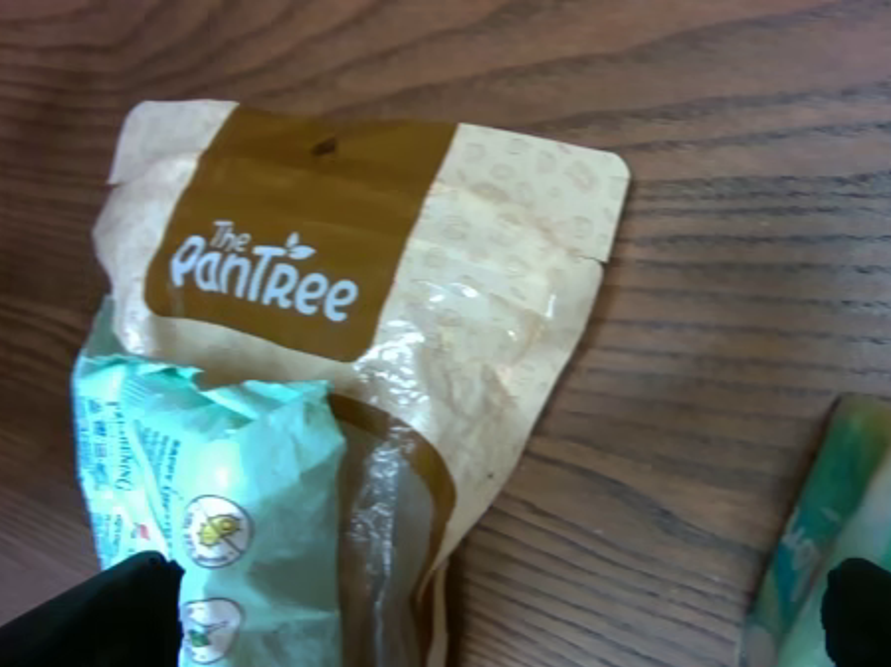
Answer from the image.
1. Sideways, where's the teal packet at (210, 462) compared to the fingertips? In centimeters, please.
left: 5.3
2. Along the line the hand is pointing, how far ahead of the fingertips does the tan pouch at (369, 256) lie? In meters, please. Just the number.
0.070
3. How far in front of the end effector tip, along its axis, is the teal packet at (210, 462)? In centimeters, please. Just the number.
1.9
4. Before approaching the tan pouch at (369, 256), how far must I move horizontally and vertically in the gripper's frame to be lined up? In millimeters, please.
left: 34, up: 30
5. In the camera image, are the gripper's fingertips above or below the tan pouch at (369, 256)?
below
